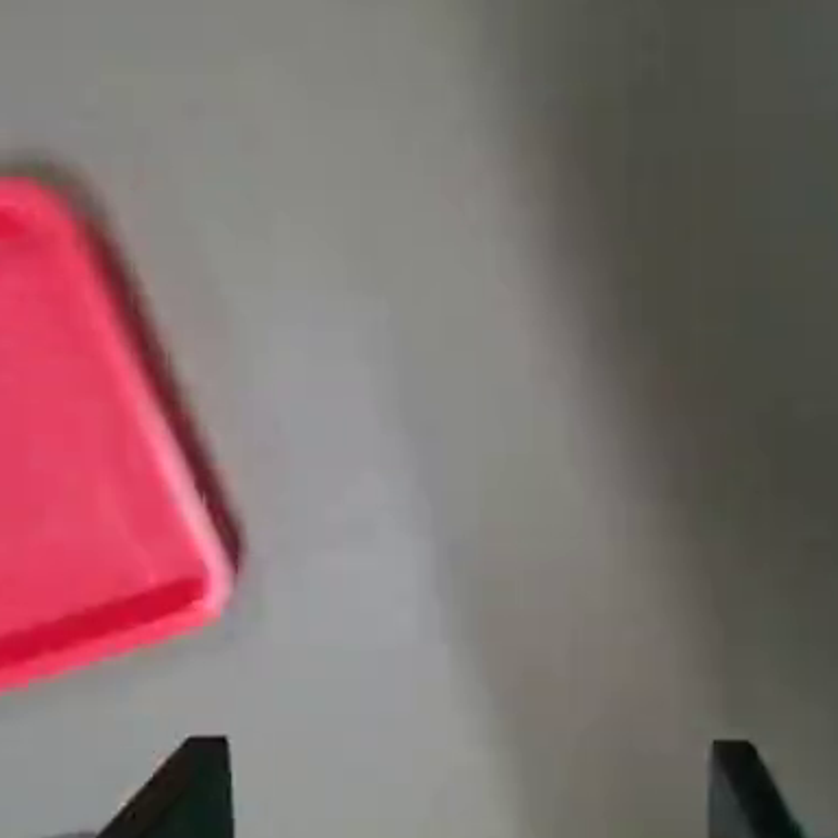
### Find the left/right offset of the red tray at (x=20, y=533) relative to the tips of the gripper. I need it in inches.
The side-to-side move that centers the gripper on the red tray is 11.3 inches to the left.

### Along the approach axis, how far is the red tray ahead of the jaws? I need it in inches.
The red tray lies ahead of the gripper tips, along the gripper axis, by 12.9 inches.

